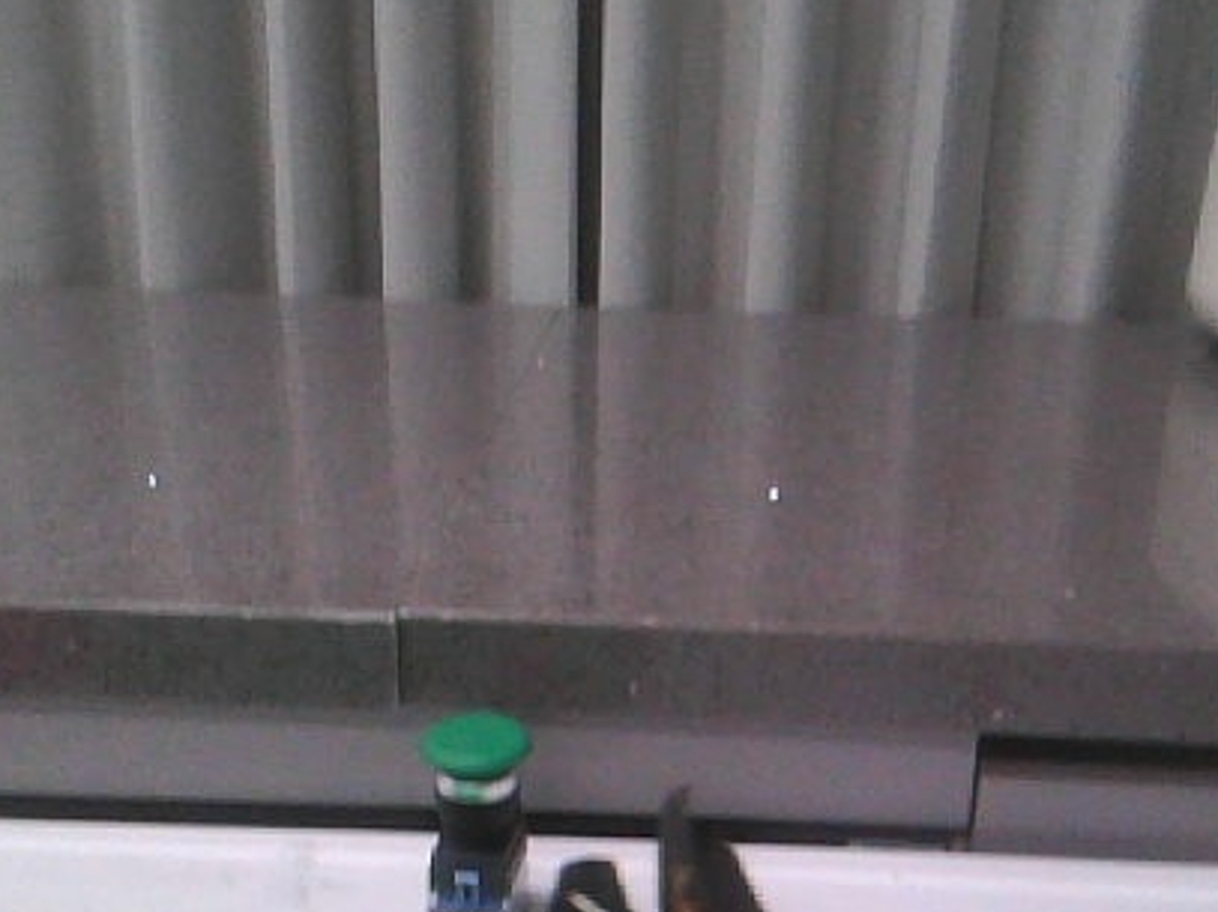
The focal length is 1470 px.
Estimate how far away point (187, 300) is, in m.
1.104
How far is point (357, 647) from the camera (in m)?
0.559
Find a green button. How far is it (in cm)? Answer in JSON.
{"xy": [471, 746], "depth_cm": 50.5}
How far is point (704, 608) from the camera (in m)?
0.570
